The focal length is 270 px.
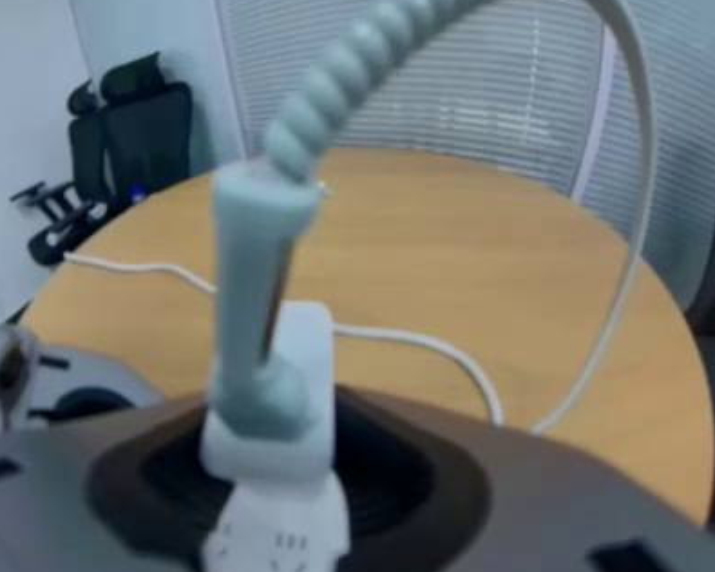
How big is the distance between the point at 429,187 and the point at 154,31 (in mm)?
1180

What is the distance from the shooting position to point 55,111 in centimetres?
72.6

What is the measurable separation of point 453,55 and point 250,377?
768 millimetres

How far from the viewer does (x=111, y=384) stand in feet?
0.326

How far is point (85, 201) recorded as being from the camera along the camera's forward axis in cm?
100.2

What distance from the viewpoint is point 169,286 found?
28.0cm

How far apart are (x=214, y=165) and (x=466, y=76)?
0.991 meters

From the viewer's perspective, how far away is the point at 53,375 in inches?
3.00

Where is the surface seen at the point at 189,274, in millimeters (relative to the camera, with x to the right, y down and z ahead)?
(-207, -12, 295)

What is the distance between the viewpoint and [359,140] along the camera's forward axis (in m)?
0.750

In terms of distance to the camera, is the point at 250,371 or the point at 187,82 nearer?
the point at 250,371

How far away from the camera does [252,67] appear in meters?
0.657

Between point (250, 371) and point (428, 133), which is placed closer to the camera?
point (250, 371)

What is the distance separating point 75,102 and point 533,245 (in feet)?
6.411

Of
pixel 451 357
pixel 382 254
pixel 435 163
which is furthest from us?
pixel 435 163

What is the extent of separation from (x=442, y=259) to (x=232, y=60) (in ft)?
2.988

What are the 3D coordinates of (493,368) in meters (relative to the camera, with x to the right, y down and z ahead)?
(0.118, 0.071, 0.233)

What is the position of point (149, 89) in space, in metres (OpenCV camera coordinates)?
(-0.765, -0.763, 0.685)

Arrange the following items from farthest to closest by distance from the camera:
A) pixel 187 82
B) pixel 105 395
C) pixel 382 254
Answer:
pixel 187 82
pixel 382 254
pixel 105 395

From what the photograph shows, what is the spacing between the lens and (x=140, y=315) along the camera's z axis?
242 mm

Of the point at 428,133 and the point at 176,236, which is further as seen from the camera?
the point at 428,133

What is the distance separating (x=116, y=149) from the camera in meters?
0.781

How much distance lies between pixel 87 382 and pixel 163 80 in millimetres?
1139
